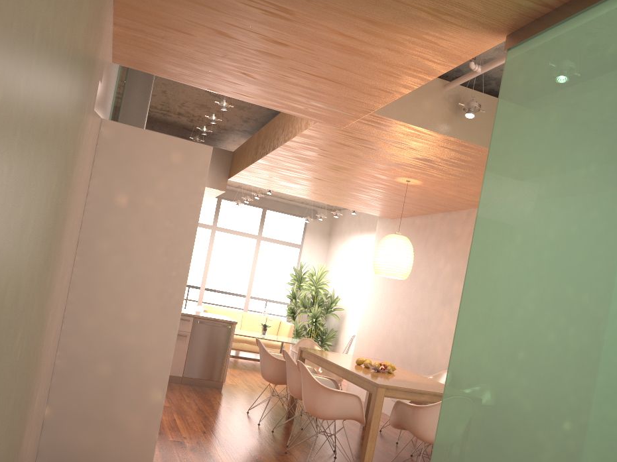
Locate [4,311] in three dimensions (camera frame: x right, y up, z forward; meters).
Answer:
(-0.66, -0.17, 1.25)

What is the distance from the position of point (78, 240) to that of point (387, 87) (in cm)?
210

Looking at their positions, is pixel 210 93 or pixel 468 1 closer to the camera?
pixel 468 1

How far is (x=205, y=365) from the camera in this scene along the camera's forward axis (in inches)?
289

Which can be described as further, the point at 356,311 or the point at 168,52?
the point at 356,311

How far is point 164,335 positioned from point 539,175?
262 centimetres

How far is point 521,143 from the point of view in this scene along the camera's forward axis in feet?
7.40

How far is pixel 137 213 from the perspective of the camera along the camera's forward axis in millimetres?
3804

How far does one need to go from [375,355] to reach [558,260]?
22.5 feet

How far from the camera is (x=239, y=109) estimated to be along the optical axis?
700 cm

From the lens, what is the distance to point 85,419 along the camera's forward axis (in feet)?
11.9

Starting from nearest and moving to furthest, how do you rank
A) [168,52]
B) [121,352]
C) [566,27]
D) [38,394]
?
[566,27]
[38,394]
[168,52]
[121,352]

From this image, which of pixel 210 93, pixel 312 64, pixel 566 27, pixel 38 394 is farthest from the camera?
pixel 210 93

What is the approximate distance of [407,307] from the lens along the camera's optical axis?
26.2 ft

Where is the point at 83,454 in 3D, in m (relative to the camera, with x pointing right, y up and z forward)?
(-1.45, -1.43, 3.62)

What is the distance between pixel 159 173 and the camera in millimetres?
3862

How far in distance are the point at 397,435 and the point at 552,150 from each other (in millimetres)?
5294

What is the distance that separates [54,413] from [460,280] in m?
4.85

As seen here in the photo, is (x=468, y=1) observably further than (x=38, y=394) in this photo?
No

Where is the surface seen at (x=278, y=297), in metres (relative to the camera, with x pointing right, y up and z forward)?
(-0.66, -1.49, 13.02)

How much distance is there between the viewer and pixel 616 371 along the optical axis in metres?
1.61

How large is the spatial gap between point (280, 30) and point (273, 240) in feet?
33.7

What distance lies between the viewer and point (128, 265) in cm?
377
